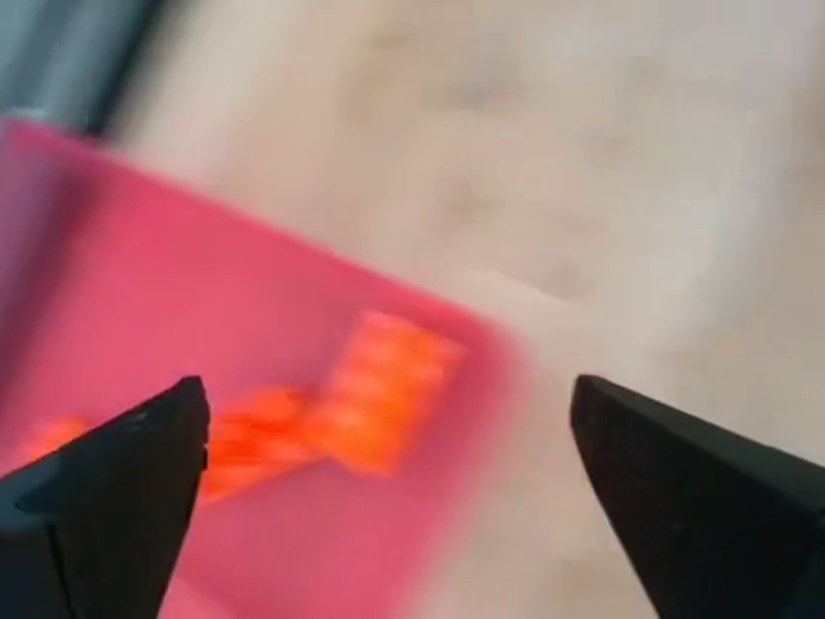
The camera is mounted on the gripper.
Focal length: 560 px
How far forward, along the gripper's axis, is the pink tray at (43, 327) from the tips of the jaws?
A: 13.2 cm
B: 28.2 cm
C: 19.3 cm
C
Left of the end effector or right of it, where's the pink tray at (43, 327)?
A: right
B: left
B
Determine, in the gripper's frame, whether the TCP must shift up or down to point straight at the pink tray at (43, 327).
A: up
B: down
B
